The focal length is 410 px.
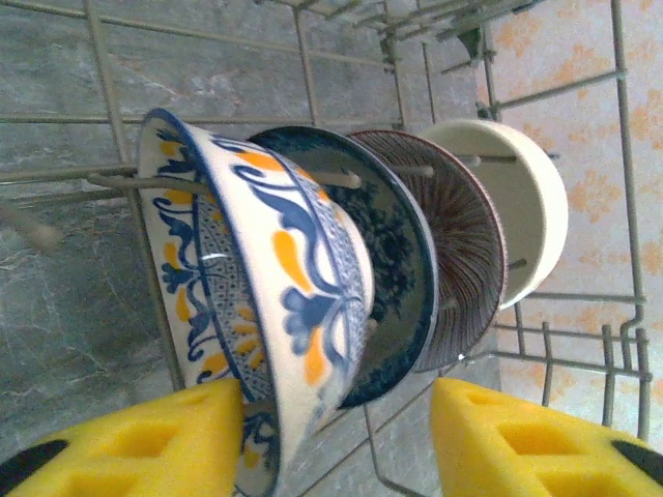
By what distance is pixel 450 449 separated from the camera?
0.261 feet

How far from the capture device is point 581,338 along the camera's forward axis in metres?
0.471

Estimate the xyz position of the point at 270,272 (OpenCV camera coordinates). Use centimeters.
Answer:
(-1.3, 0.6, 8.3)

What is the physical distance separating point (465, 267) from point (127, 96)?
176 mm

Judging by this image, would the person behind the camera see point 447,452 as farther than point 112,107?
No

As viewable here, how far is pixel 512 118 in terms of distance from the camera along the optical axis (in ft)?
1.672

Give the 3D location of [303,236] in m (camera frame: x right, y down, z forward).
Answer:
(-0.008, -0.002, 0.094)

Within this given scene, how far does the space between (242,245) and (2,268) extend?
0.447ft

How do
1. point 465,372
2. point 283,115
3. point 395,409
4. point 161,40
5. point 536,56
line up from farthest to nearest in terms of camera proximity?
point 536,56
point 465,372
point 395,409
point 283,115
point 161,40

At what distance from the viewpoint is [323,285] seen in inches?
3.78

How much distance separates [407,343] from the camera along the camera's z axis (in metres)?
0.148

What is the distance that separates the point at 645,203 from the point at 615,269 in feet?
0.250

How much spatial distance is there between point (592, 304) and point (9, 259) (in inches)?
20.69

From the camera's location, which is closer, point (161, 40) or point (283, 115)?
point (161, 40)

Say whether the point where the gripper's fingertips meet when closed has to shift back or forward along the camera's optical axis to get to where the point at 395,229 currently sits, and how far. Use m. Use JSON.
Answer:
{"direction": "forward", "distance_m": 0.050}

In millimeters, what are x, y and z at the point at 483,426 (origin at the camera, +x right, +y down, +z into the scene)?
(25, 31, 68)

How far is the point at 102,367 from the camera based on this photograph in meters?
0.180

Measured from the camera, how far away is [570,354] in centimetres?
48.1

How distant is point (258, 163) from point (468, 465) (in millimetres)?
76

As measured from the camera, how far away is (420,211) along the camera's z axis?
0.139 m

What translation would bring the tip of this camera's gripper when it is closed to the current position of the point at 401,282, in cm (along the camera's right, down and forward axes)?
(2.3, -2.2, 5.3)

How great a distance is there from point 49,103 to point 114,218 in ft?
0.179

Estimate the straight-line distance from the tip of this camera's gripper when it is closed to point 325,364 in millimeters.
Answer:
8

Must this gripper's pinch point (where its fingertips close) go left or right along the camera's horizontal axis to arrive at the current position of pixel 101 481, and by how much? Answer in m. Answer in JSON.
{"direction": "left", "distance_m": 0.034}

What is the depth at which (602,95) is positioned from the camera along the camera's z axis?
441 millimetres

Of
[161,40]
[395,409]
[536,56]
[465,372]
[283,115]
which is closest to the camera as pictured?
[161,40]
